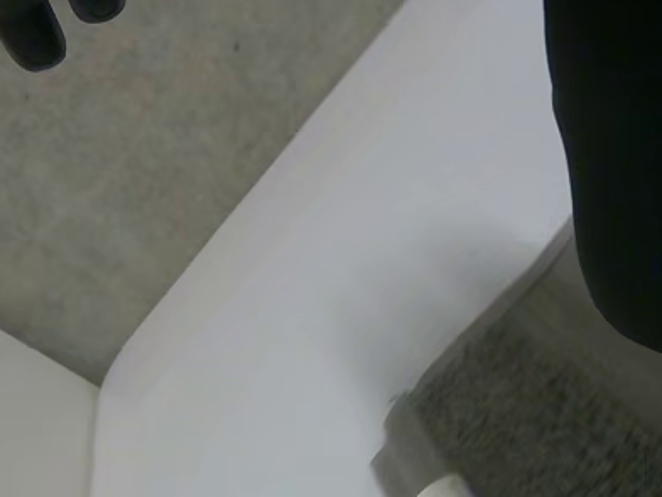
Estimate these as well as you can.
pixel (162,181) observed depth - 640 mm
pixel (37,109) observed depth - 588 mm
pixel (173,425) observed depth - 469 mm
pixel (169,81) observed depth - 612 mm
pixel (254,442) observed depth - 377 mm
